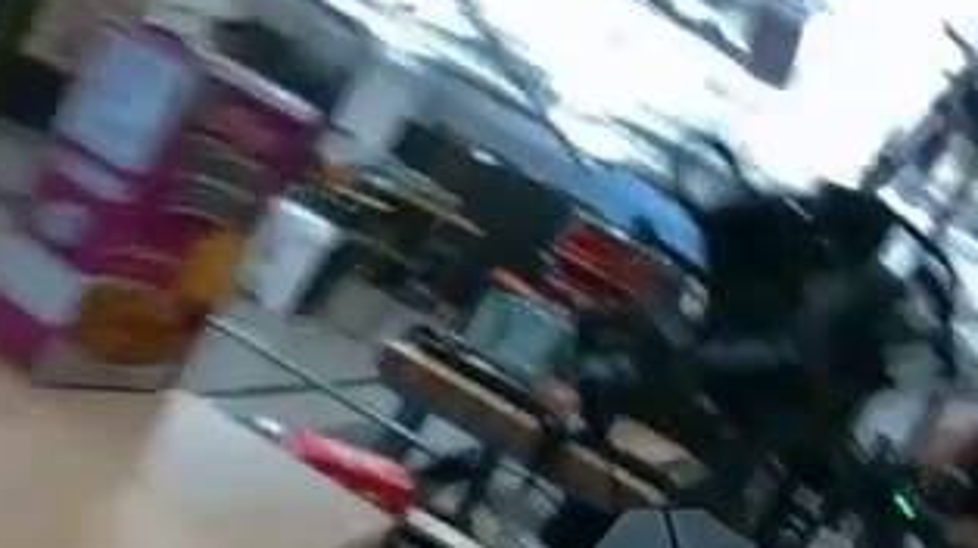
**Question:** I'm curious how wide the box at column 182, row 144 is. [cm]
**Answer:** Around 7.9 centimetres across.

**Question:** Checking: how far is the box at column 182, row 144 from my camera right now in cm?
**Answer:** That's 34.1 centimetres.

**Question:** What's the end-to-end length of the box at column 182, row 144 in cm?
**Answer:** 12.4 centimetres end to end.

